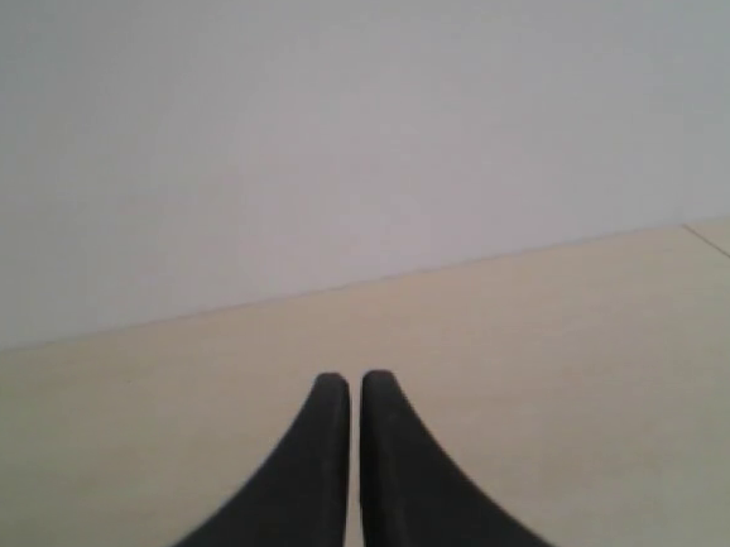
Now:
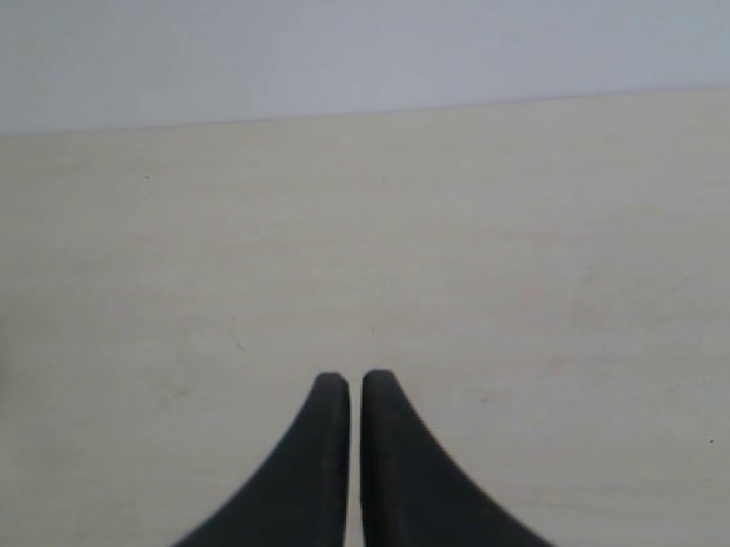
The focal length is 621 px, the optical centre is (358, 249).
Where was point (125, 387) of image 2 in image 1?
out of view
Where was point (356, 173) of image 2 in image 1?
[327, 352]
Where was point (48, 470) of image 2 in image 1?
out of view
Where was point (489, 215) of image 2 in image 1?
[453, 382]
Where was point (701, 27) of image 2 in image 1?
[611, 185]
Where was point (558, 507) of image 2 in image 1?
out of view
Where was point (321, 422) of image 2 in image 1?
on the gripper
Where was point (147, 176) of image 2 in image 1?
[129, 380]
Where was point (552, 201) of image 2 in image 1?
[509, 361]
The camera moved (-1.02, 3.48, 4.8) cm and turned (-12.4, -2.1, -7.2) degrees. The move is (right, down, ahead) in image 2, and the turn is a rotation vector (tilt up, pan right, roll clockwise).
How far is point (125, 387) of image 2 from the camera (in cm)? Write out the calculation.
Same point in image 1: out of view, so can't triangulate
Estimated depth ≈ 36.9 cm
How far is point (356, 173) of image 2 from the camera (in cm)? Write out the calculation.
Same point in image 1: (327, 352)
Lens distortion: small
With the camera's turn undone = (327, 352) rotated by (12.4, 2.1, 7.2) degrees = (346, 214)
Shift in y = 214 − 173 = 41 px
Pixels from centre = 214 − 249 = -35 px
Depth = (focal length × move down − pixels from centre × move ahead) ÷ shift = (621 × 3.48 − (-35) × 4.8) ÷ 41 = (2161.08 − (-168)) ÷ 41 = 2329.08 ÷ 41 = 56.8 cm
